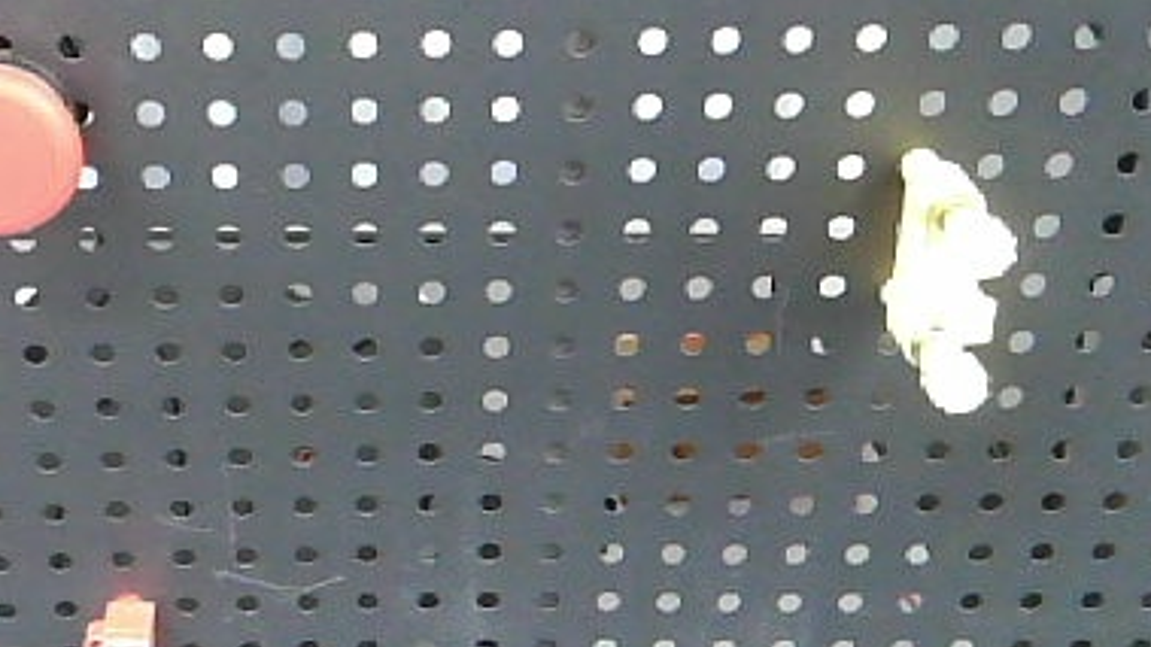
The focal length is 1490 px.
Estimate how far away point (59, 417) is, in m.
0.37
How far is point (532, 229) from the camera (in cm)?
34.7
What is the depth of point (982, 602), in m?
0.40
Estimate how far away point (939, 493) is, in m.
0.38
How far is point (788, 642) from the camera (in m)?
0.40
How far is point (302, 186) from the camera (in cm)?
34.2
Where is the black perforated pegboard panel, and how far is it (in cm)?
(144, 208), 34.2 cm
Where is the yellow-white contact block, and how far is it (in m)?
(952, 244), 0.309 m
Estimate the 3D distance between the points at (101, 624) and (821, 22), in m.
0.24
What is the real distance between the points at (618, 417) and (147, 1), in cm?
15.3
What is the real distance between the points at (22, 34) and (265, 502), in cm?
13.5
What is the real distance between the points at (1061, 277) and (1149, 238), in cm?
2.1
